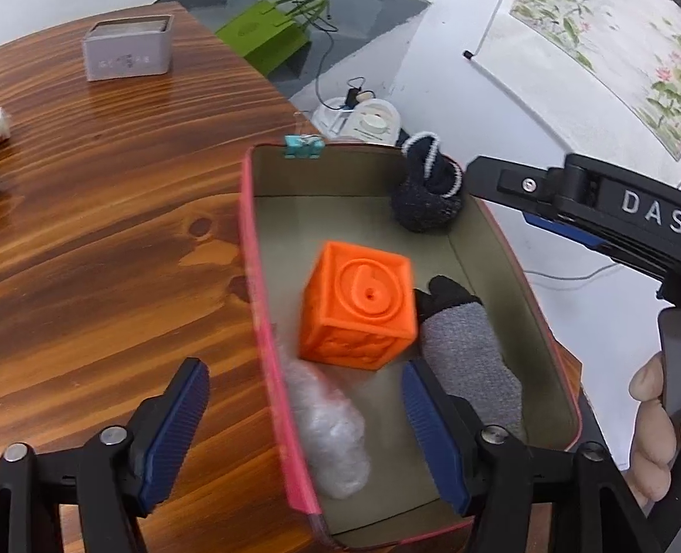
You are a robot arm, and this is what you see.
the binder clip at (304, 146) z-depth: 0.237 meters
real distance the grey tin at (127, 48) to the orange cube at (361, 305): 0.394 meters
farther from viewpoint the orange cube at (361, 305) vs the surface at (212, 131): The surface at (212, 131)
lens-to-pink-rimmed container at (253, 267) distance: 0.189 meters
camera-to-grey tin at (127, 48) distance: 0.302 meters
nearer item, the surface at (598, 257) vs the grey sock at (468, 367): The grey sock at (468, 367)
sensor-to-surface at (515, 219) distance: 1.078 meters
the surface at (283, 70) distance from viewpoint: 1.111 meters
